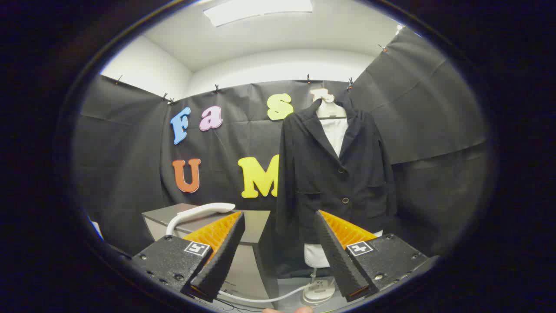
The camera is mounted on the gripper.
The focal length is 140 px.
camera range to the spot at pixel [293, 220]:
53.6 centimetres
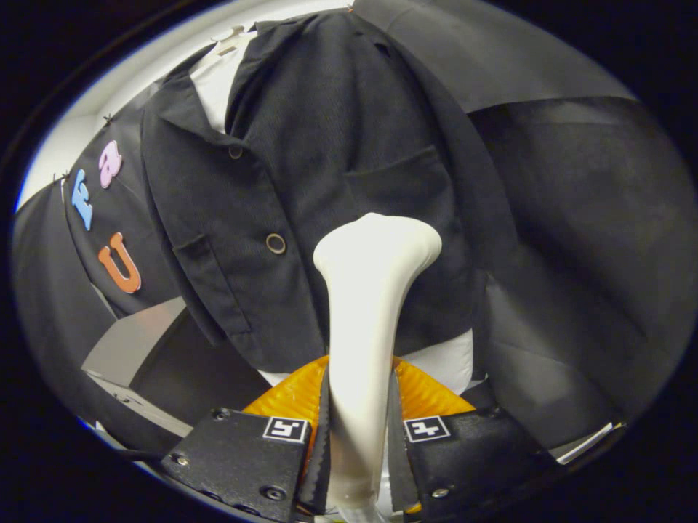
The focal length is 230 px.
camera range to the spot at pixel [289, 215]:
22.5 centimetres
